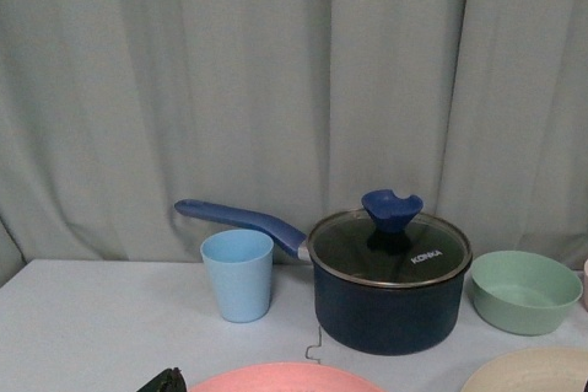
The light blue cup at column 244, row 282 — how long is it? A rough figure will do.
10 cm
I'm about to grab the light blue cup at column 244, row 282. How wide is it? A rough figure will do.
6 cm
For this image, determine the depth of the lid at column 430, row 251. A rough figure will do.
49 cm
Work out how far the light blue cup at column 244, row 282 is from the camera's viewpoint. A rough figure will do.
51 cm
